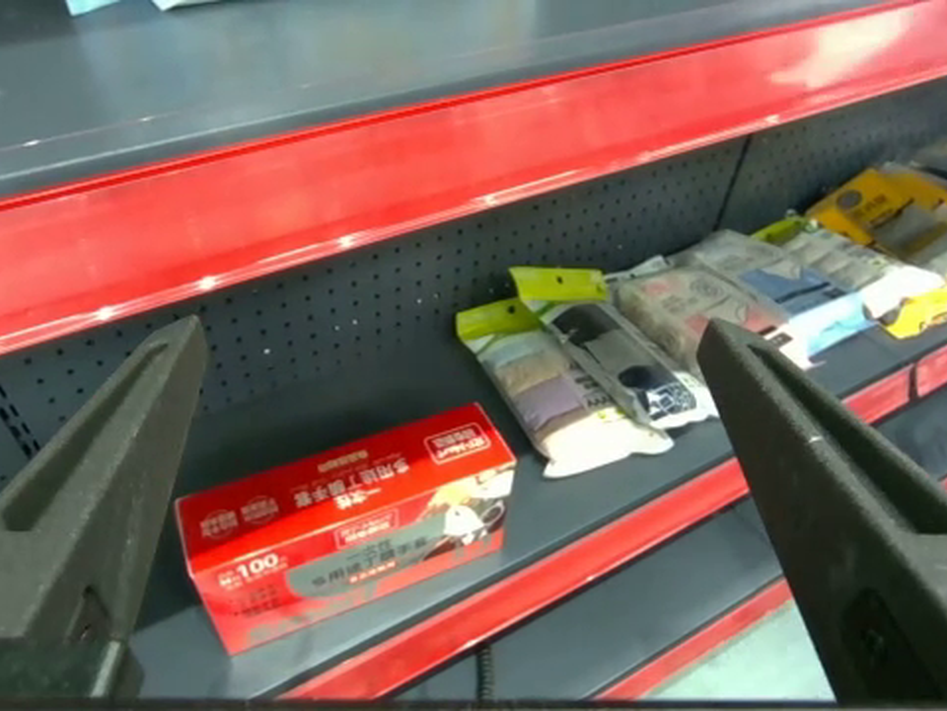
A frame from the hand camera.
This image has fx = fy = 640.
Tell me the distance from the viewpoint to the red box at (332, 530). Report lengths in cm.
Around 44.1 centimeters.
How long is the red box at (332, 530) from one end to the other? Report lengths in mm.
236 millimeters, roughly.
